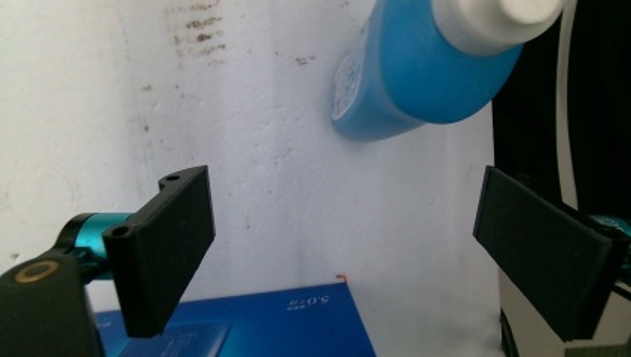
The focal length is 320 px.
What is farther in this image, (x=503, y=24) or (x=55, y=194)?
(x=55, y=194)

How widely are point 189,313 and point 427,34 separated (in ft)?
0.83

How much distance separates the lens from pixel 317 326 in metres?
0.21

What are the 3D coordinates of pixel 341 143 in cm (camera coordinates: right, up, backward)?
(2.2, 3.0, -27.4)

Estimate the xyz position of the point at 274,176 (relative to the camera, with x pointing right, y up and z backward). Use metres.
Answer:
(-0.035, 0.002, -0.272)

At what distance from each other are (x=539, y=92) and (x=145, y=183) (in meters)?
0.40

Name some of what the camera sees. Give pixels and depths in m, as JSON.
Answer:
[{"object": "bottle", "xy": [424, 75], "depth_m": 0.109}]

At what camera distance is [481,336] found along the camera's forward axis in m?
0.30

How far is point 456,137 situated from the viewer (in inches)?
11.11

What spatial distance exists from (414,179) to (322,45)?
0.453 ft

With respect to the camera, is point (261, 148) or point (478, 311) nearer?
point (261, 148)

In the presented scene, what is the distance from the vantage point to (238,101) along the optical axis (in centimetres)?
26.5

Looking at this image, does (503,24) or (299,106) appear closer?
(503,24)

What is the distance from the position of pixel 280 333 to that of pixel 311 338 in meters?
0.02

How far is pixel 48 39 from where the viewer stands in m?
0.25

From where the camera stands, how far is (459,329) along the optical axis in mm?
297

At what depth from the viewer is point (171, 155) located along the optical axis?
265mm

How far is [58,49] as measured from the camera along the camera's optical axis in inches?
9.89
